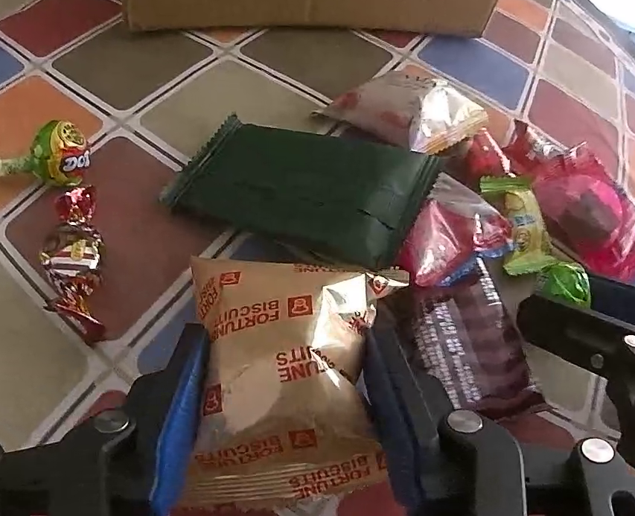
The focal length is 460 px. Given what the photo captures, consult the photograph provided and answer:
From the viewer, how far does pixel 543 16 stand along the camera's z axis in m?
0.343

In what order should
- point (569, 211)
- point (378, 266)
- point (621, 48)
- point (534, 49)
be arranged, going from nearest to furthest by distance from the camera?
1. point (378, 266)
2. point (569, 211)
3. point (534, 49)
4. point (621, 48)

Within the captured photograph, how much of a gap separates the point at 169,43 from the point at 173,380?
19.7cm

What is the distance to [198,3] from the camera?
0.208 m

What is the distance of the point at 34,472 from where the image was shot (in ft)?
0.208

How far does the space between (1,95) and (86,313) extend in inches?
5.56

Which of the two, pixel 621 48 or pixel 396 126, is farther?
pixel 621 48

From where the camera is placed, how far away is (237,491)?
0.312 feet

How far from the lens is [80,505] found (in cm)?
5.5

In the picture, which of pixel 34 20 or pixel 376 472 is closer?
pixel 376 472

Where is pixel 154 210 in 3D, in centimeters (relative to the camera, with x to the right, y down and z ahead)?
(-6.1, -1.7, 16.3)

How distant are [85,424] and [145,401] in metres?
0.015

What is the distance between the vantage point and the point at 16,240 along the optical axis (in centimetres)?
14.4

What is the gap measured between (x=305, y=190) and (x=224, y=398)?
77mm

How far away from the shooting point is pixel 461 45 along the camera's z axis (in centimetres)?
27.2

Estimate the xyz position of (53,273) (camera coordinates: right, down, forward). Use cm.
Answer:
(-8.2, 0.6, 12.6)

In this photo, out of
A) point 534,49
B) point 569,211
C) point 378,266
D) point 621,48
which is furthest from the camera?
point 621,48

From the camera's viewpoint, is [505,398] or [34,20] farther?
[34,20]

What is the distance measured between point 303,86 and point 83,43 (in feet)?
0.419

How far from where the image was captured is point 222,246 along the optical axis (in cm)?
16.0

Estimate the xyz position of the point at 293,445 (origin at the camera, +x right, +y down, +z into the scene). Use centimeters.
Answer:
(-0.5, 4.2, 9.5)

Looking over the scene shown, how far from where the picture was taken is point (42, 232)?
14.8cm

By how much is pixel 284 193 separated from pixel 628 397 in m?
0.122
